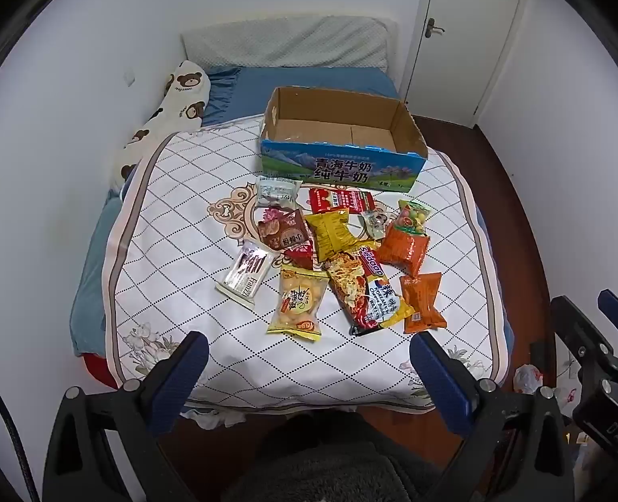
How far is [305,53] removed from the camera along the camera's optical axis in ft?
4.426

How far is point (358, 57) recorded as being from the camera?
136.1cm

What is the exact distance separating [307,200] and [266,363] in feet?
1.067

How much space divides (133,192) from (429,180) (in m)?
0.716

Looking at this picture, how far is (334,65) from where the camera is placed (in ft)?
4.681

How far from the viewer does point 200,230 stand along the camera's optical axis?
461 mm

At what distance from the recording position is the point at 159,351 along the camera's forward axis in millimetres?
380

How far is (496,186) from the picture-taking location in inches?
61.52

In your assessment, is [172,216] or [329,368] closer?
[329,368]

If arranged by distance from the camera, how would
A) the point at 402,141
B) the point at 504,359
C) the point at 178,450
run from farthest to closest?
1. the point at 178,450
2. the point at 402,141
3. the point at 504,359

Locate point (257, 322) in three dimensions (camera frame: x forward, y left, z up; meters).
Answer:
(0.413, 0.090, -0.125)

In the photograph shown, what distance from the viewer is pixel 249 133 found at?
56.3 cm

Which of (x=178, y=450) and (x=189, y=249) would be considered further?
(x=178, y=450)

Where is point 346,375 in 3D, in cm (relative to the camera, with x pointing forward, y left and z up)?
(37.4, -6.3, -21.0)

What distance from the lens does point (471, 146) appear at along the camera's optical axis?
5.773 feet

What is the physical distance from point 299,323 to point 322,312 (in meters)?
0.057

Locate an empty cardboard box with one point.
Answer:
[343,168]

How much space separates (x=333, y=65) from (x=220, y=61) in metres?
0.831
